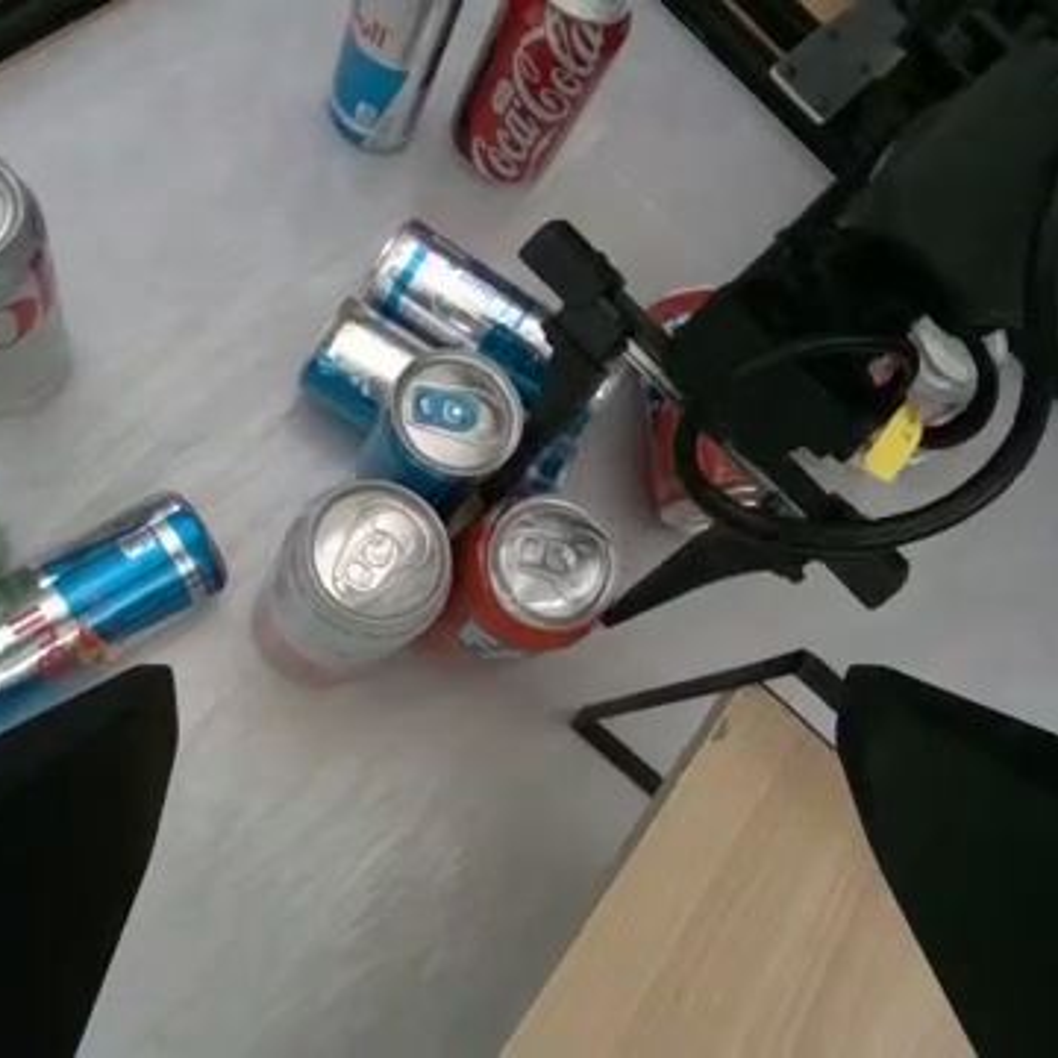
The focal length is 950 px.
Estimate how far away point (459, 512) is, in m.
0.384
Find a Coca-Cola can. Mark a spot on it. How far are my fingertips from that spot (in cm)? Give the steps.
Where the fingertips would meet: pixel (499, 705), depth ~ 11.0 cm
Coca-Cola can: pixel (548, 83), depth ~ 48.3 cm
Forward = object depth - fingertip depth = 48.3 - 11.0 = 37.3 cm
Right of the fingertips ~ 6.0 cm
Down from the fingertips ~ -25.1 cm
Total distance = sqrt(forward**2 + right**2 + down**2) = sqrt(37.3**2 + 6.0**2 + (-25.1)**2) = 45.4 cm
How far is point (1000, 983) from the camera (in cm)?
8.0
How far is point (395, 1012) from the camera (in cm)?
42.5
